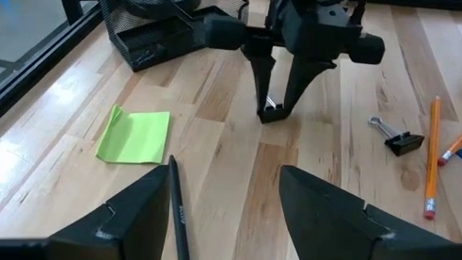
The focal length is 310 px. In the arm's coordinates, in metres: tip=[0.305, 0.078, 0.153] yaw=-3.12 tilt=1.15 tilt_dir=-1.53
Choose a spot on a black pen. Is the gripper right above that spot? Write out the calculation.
Black pen: at (181, 222)
Going straight down, the gripper lands: below the image
Error right in the image ≈ -0.037 m
Error up in the image ≈ 0.073 m
Image right, in the arm's axes = (cos(yaw), sin(yaw)) = (cos(-3.12), sin(-3.12)) = (-1.000, -0.022)
Image up, in the arm's axes = (-sin(yaw), cos(yaw)) = (0.022, -1.000)
Move = error right × image right + error up × image up = -0.037 × (-1.000, -0.022) + 0.073 × (0.022, -1.000) = (0.039, -0.072) m
New position = tip + move = (0.305, 0.078) + (0.039, -0.072) = (0.344, 0.006) m
Distance to move = √(0.039² + (-0.072)²) = 0.082 m
Lined up (within 0.02 m)? 0.082 ≥ 0.02, so no
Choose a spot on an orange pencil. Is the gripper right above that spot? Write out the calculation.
Orange pencil: at (451, 153)
Going straight down, the gripper lands: below the image
Error right in the image ≈ 0.246 m
Error up in the image ≈ 0.147 m
Image right, in the arm's axes = (cos(yaw), sin(yaw)) = (cos(-3.12), sin(-3.12)) = (-1.000, -0.022)
Image up, in the arm's axes = (-sin(yaw), cos(yaw)) = (0.022, -1.000)
Move = error right × image right + error up × image up = 0.246 × (-1.000, -0.022) + 0.147 × (0.022, -1.000) = (-0.243, -0.152) m
New position = tip + move = (0.305, 0.078) + (-0.243, -0.152) = (0.062, -0.074) m
Distance to move = √((-0.243)² + (-0.152)²) = 0.287 m
Lined up (within 0.02 m)? 0.287 ≥ 0.02, so no
